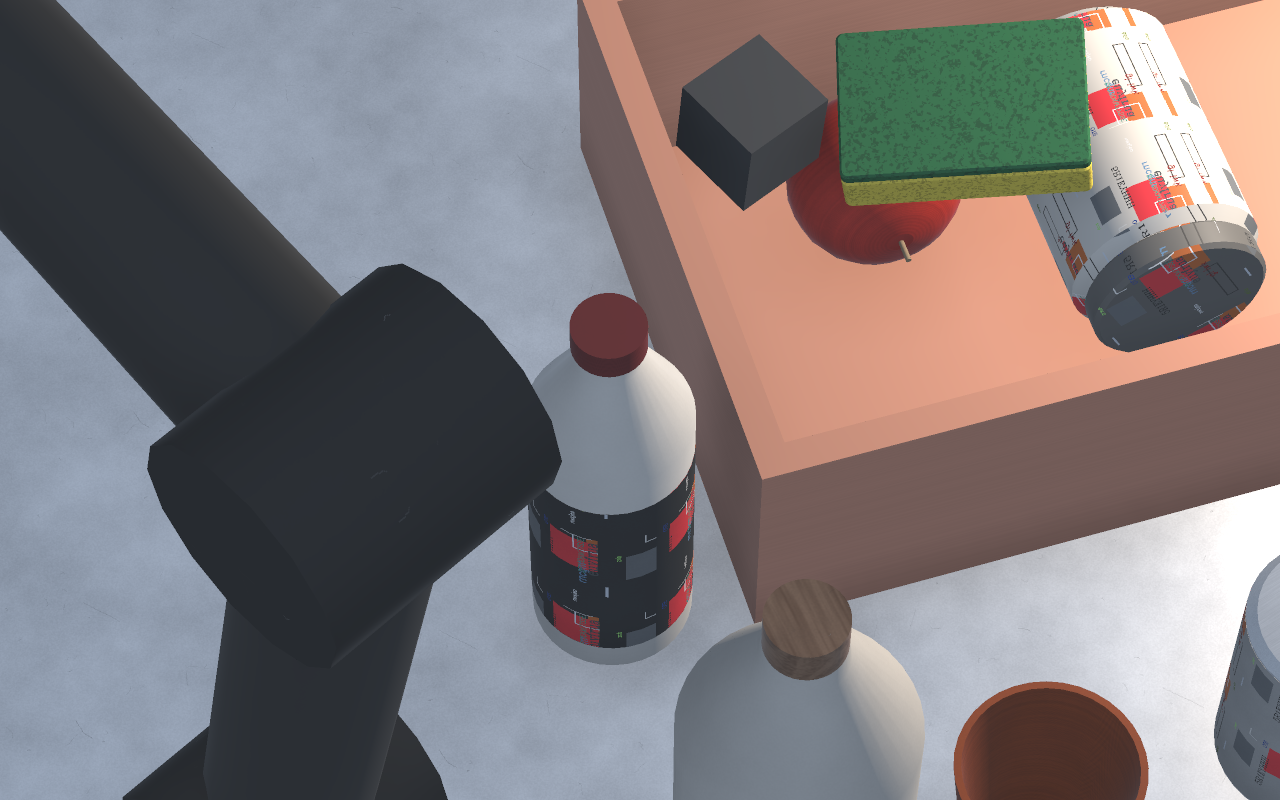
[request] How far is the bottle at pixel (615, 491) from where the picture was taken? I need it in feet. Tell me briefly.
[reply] About 5.0 feet.
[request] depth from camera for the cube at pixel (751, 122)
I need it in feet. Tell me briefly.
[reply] Depth: 5.4 feet.
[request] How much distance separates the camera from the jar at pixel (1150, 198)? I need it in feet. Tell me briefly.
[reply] Roughly 5.5 feet from the viewpoint.
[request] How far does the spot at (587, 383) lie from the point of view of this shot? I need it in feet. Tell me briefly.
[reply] That's 4.9 feet.
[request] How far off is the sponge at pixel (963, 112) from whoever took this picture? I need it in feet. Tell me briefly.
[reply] Approximately 5.4 feet.
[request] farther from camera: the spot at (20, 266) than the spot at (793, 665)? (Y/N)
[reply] Y
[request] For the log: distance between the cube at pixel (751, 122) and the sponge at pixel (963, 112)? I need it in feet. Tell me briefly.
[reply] About 0.3 feet.
